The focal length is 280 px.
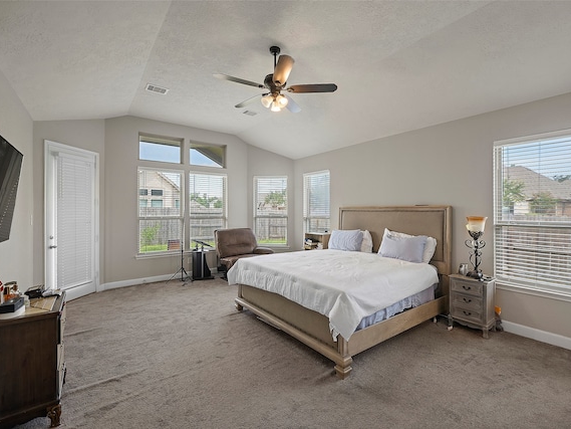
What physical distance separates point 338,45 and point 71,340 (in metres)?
4.36

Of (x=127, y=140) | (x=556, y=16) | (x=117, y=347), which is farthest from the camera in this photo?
(x=127, y=140)

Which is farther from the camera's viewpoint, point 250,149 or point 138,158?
point 250,149

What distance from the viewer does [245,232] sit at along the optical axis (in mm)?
6113

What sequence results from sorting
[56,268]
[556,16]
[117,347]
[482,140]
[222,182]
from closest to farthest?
1. [556,16]
2. [117,347]
3. [482,140]
4. [56,268]
5. [222,182]

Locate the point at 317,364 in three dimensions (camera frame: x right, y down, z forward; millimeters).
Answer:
(310, 1429, 2635)

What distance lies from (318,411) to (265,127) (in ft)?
16.3

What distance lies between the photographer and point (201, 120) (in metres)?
5.56

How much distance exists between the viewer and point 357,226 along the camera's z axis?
17.2 feet

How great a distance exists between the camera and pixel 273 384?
2344 mm

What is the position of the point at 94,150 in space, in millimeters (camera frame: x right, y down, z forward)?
(-3310, -1114, 4901)

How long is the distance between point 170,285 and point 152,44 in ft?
13.3

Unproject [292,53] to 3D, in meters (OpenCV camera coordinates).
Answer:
(0.08, -1.84, 3.17)

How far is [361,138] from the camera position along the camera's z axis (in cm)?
509

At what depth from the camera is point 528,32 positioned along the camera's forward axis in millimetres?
2406

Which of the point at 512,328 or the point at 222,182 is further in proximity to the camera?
the point at 222,182

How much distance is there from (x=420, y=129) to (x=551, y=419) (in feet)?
12.0

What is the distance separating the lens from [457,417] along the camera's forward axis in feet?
6.36

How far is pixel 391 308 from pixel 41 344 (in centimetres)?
301

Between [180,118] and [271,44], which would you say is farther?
[180,118]

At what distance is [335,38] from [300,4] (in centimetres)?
57

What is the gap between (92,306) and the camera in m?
4.22

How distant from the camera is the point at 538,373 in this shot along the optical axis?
2458 mm
